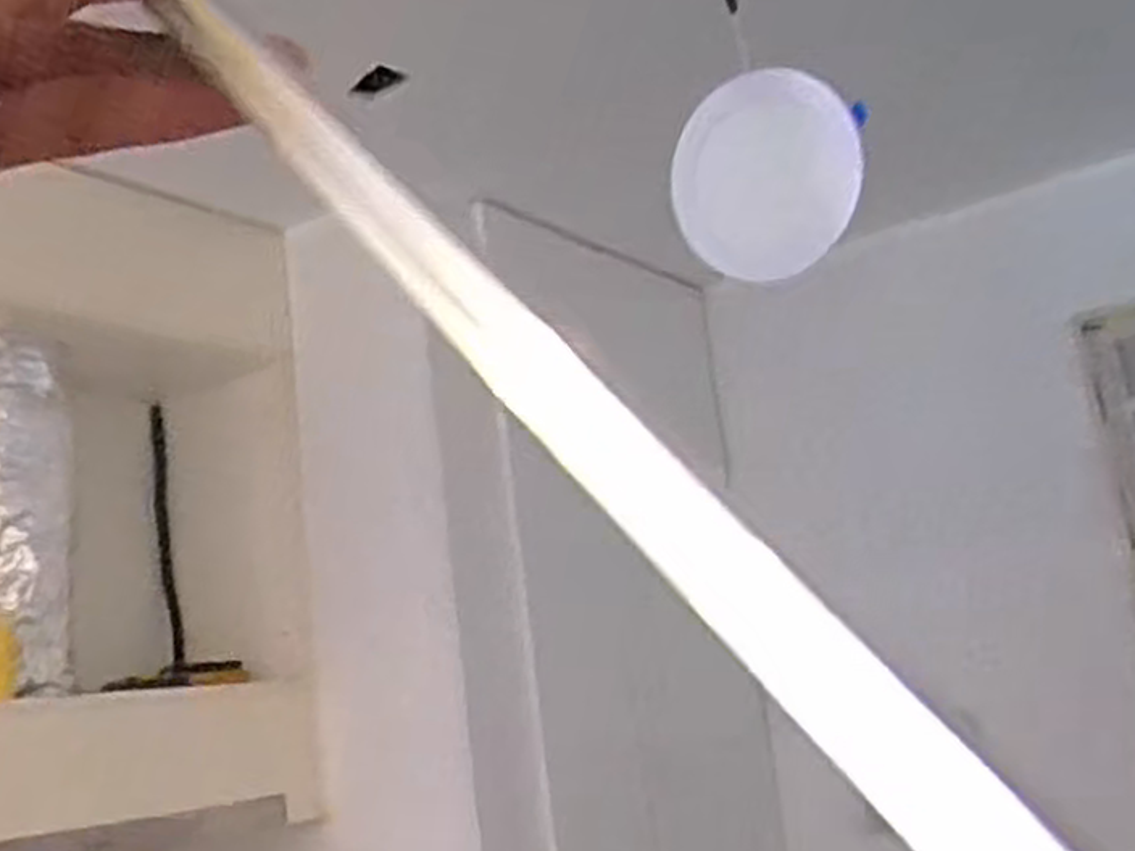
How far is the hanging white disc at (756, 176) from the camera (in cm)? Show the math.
Edges: (771, 67), (769, 283)
Physical size ≈ 17.0 cm
Apparent size = √((771 - 769)² + (283 - 67)²) = 216 px
Focal length ≈ 1210 px
Depth = focal length × physical size / apparent size = 1210 × 17.0 / 216 = 95.2 cm
